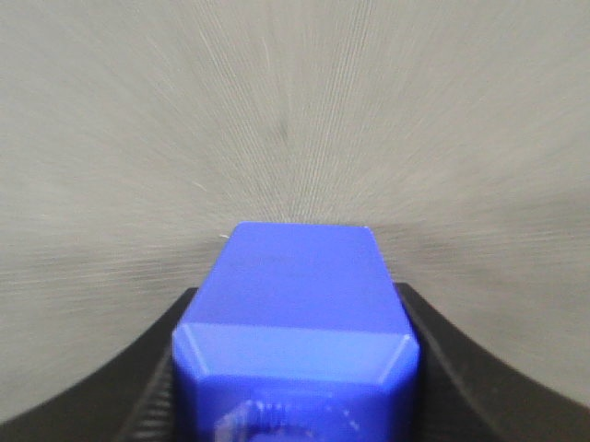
[request] What is the depth value of point [107, 319]? Use inches. No need to be exact.
[reply] The distance from the camera to point [107, 319] is 7 inches.
[request] How far away does point [298, 414] sit from the point where this was shot? Use inches. No need to be exact.
[reply] Point [298, 414] appears at a camera distance of 3 inches.
[request] From where this photo was taken, how far away is point [324, 171]? Use inches. No need to be exact.
[reply] Point [324, 171] appears at a camera distance of 7 inches.
[request] Please report the distance between the lens and point [194, 243]. Use inches. No need to be exact.
[reply] The camera sees point [194, 243] at a depth of 7 inches.
[request] Roughly how far is point [194, 243] from point [270, 282] in the actual scene? Use inches. No need to be exact.
[reply] Point [194, 243] and point [270, 282] are 3 inches apart.
[request] Is point [270, 282] nearer to the camera than point [491, 305], or the other way round?
[reply] Depth-wise, of point [491, 305] and point [270, 282], the nearer is point [270, 282].
